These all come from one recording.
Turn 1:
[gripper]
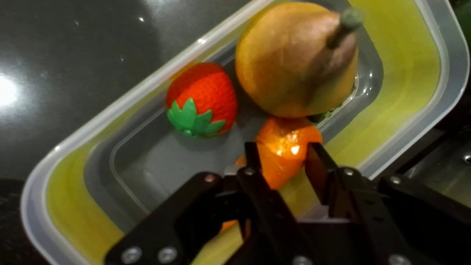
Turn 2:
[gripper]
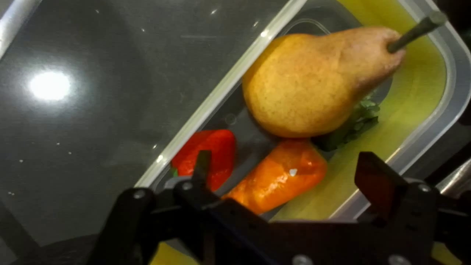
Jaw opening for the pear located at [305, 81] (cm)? Approximately 5.4 centimetres.
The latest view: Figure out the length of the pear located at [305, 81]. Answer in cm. About 8.2 centimetres, I think.
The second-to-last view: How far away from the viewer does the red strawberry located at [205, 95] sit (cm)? 15.1 centimetres, roughly.
